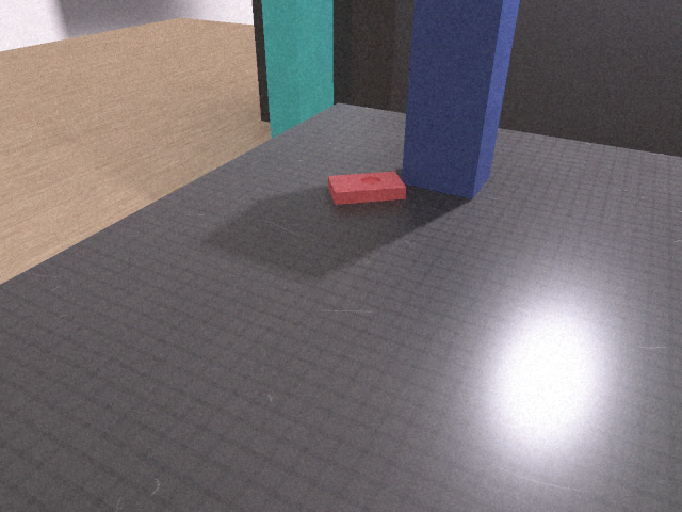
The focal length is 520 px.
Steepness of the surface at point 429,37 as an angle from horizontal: 90°
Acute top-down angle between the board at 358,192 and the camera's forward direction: 79°
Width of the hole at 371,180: 0.8 inches
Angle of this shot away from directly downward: 58°
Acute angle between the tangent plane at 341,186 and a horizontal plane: 1°
